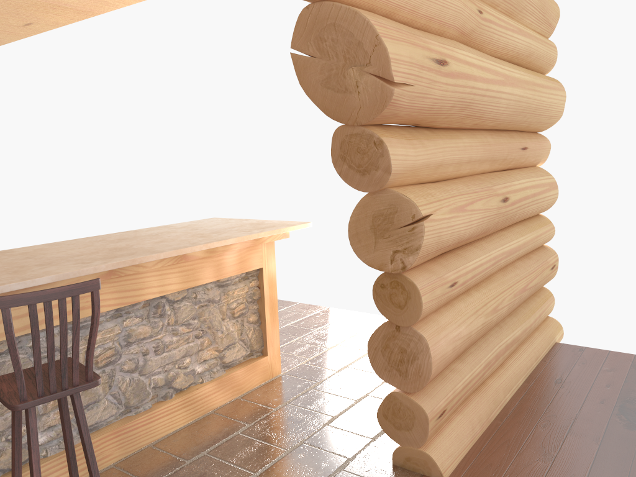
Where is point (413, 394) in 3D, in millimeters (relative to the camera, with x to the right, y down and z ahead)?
(544, 887, 3141)

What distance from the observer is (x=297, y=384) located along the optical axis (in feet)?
14.5

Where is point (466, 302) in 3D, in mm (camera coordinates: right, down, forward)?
(957, 410, 3543)

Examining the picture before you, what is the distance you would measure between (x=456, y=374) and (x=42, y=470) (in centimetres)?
245

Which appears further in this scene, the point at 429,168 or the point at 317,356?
the point at 317,356

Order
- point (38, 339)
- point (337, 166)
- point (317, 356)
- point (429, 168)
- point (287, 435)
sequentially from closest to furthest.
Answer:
point (38, 339), point (337, 166), point (429, 168), point (287, 435), point (317, 356)

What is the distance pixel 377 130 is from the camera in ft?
8.86

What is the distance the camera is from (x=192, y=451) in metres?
3.47

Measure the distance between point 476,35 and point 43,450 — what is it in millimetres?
3599

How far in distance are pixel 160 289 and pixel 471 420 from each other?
2.17 metres

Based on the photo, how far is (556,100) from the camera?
483 centimetres

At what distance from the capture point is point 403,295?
2972 millimetres

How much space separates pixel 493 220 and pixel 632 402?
1.65m

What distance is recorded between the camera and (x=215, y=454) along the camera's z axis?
343 cm

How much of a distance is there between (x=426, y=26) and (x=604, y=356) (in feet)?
11.0

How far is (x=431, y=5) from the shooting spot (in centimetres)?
293

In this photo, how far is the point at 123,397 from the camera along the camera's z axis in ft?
11.4

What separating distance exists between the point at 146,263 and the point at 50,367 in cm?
118

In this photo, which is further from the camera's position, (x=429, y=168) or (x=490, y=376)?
(x=490, y=376)

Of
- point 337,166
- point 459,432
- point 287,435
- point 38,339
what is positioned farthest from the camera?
point 287,435

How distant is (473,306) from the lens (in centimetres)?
357

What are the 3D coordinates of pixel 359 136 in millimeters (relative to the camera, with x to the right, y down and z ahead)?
(207, -505, 2725)

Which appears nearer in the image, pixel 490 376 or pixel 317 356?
pixel 490 376
